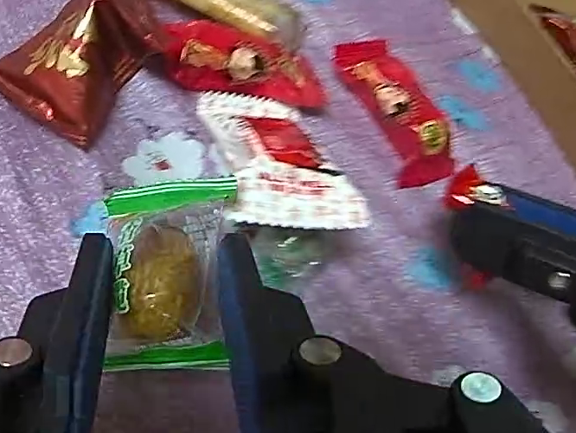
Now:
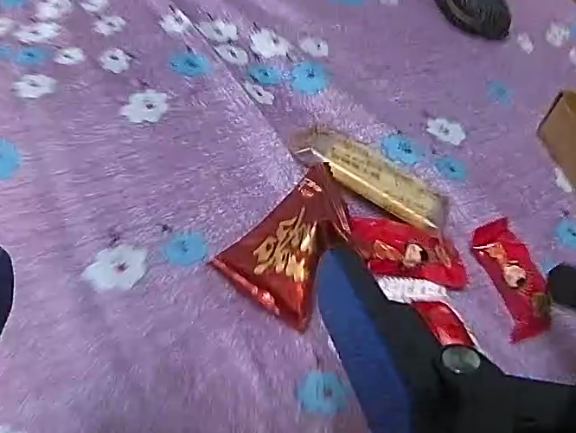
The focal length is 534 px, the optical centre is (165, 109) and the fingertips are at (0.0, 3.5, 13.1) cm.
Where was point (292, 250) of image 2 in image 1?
[66, 41]
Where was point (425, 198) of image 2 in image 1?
[266, 5]
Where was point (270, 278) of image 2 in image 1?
[40, 78]
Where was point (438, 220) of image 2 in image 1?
[283, 31]
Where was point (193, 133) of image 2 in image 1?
out of view
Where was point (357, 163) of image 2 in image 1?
out of view
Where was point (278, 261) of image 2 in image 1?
[49, 56]
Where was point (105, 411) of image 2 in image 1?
out of view
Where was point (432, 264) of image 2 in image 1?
[273, 78]
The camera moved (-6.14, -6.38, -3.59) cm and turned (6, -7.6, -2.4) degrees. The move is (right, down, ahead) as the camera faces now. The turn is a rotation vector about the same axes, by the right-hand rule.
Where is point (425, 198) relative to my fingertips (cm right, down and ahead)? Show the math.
Same point in image 1: (266, 5)
Lens distortion: too large to triangulate
Estimated depth: about 24.6 cm
Right of the camera: about 13.3 cm
Down from the camera: about 4.5 cm
Offset = (right, down, depth) - fingertips = (13.3, 4.5, 24.6) - (0.0, 3.5, 13.1) = (13.3, 1.0, 11.5) cm
Between the fingers? no
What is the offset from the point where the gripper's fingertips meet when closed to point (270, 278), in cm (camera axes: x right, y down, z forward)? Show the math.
Same point in image 1: (40, 78)
Lens distortion: small
With the camera's turn undone = (40, 78) rotated by (-6, 7.6, 2.4) degrees = (113, 130)
Parallax in x = 113 - 270 = -157 px
Pixels from centre = 113 - 165 = -52 px
Depth = (focal length * move right - pixels from centre * move ahead) / parallax = (534 * (-6.14) - (-52) * (-3.59)) / (-157) = (-3278.76 - 186.68) / (-157) = -3465.44 / (-157) = 22.1 cm
Right of the camera: about 4.6 cm
Down from the camera: about 7.3 cm
Offset = (right, down, depth) - fingertips = (4.6, 7.3, 22.1) - (0.0, 3.5, 13.1) = (4.6, 3.8, 9.0) cm
Between the fingers? no
